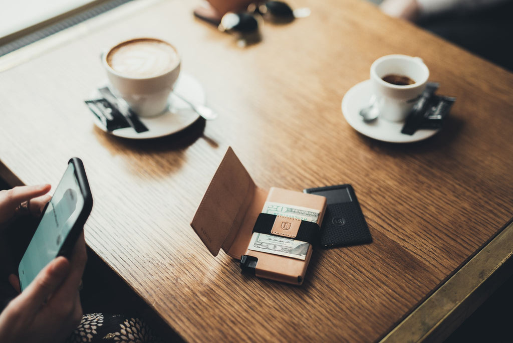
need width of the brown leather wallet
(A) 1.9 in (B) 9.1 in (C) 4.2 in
C

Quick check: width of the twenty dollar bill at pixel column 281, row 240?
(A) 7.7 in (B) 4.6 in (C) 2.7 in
C

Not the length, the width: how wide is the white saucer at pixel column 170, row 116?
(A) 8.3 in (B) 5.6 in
B

